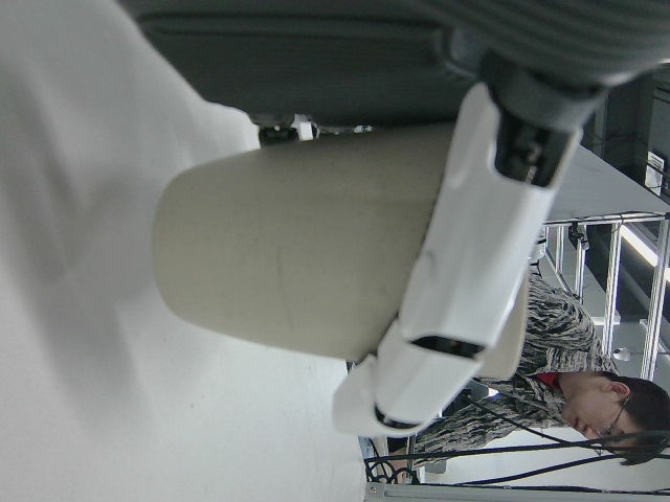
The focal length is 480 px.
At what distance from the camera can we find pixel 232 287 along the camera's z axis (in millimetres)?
125

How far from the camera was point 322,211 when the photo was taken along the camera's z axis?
0.371 ft

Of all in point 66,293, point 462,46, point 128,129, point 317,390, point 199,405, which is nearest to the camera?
point 462,46

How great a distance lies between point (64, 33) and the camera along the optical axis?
15.6cm

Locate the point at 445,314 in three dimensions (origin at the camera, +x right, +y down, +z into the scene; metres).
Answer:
(0.019, 0.011, 0.083)

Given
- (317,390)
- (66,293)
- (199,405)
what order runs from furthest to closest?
(317,390), (199,405), (66,293)

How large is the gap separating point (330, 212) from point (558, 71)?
0.200 feet

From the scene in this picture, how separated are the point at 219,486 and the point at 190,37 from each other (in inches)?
8.97

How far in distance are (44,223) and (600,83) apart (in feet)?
0.482

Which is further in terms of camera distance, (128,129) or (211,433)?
(211,433)

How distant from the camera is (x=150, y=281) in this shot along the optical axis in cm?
19.4

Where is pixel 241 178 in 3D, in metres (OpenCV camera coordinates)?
(-0.026, -0.019, 0.130)

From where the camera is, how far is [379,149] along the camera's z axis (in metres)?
0.114

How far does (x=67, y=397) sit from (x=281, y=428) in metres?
0.203

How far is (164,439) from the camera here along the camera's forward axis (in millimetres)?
198

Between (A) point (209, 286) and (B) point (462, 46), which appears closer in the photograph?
(B) point (462, 46)

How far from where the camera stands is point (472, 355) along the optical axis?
3.49 inches

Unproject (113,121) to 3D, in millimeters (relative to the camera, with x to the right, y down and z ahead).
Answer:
(-82, -47, 177)

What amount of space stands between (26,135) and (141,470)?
0.125 meters

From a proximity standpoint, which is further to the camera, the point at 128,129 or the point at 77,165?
the point at 128,129

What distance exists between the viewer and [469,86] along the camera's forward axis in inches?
3.30

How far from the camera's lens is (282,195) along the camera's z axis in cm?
12.0

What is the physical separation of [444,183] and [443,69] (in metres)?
0.018
